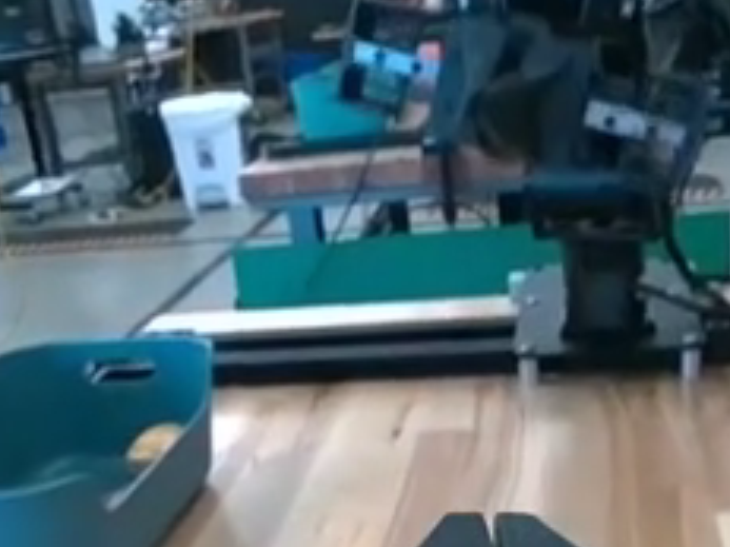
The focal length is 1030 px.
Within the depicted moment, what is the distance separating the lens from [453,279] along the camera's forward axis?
154.1cm

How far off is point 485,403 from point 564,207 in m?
0.137

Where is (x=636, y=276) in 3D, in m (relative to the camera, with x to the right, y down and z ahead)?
(0.183, 0.003, 0.685)

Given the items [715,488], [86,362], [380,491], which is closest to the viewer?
[715,488]

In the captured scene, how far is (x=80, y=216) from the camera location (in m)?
5.498

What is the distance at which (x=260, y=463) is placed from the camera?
0.620 m

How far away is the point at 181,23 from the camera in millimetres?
5262

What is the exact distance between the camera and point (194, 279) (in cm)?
431.6

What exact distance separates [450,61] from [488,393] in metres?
0.255

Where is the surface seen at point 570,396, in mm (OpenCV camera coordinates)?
(134, 80, 658)

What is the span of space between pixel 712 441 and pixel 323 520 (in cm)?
22.6

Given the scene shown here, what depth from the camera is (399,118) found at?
55.0 centimetres

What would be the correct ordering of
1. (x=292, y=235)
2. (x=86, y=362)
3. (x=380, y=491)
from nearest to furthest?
1. (x=380, y=491)
2. (x=86, y=362)
3. (x=292, y=235)

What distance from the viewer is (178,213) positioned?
5.463 meters

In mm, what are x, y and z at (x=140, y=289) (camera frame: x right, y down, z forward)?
(-935, 73, 4339)

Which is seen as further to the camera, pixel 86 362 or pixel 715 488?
pixel 86 362

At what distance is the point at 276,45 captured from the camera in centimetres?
526.4

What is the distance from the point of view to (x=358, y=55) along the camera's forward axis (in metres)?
0.548

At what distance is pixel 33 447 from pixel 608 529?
34.5cm

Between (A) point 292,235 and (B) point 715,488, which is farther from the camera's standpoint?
(A) point 292,235

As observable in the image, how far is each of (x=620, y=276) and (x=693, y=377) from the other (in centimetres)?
8.3

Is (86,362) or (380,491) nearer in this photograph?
(380,491)

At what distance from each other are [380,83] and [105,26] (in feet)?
17.068
